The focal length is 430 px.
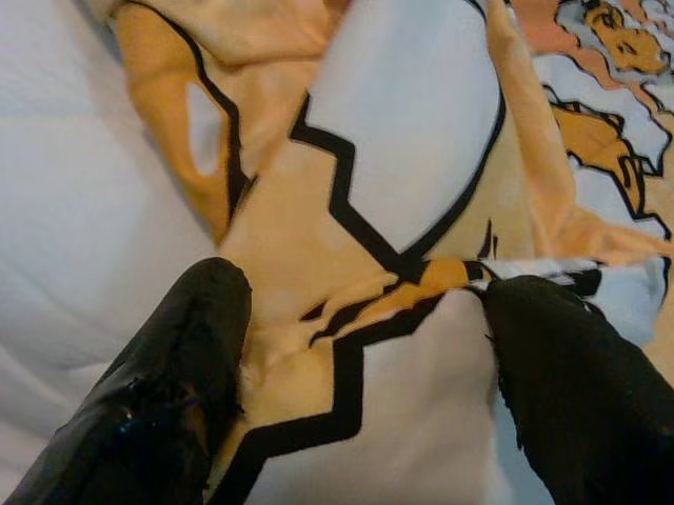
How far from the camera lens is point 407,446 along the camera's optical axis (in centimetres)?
8.4

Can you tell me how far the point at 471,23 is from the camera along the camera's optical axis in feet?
0.522

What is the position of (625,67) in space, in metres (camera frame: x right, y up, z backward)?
(0.289, 0.179, -0.422)

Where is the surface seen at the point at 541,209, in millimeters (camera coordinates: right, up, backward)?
(95, 17, -196)

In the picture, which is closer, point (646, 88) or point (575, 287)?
point (575, 287)

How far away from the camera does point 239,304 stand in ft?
0.302

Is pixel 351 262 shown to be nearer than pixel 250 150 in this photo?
Yes

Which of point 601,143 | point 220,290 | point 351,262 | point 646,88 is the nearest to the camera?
point 220,290

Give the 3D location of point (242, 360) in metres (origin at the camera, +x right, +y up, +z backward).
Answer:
(-0.020, -0.025, -0.093)

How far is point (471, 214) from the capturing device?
14.4 cm

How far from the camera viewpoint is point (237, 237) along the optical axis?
12.7 centimetres

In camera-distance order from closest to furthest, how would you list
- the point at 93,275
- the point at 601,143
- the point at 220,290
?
the point at 220,290, the point at 93,275, the point at 601,143

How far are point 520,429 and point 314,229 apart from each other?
0.073 m

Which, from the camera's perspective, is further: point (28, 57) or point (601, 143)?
point (601, 143)

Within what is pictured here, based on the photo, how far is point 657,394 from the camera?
60 millimetres

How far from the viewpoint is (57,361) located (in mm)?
168

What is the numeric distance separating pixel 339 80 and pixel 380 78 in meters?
0.014

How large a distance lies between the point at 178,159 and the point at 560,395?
0.158 meters

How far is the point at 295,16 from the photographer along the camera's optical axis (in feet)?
0.723

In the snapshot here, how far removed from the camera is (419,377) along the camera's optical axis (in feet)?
0.294

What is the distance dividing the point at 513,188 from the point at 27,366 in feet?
0.668

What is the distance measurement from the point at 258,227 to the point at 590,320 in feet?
0.287

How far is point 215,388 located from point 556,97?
13.36 inches
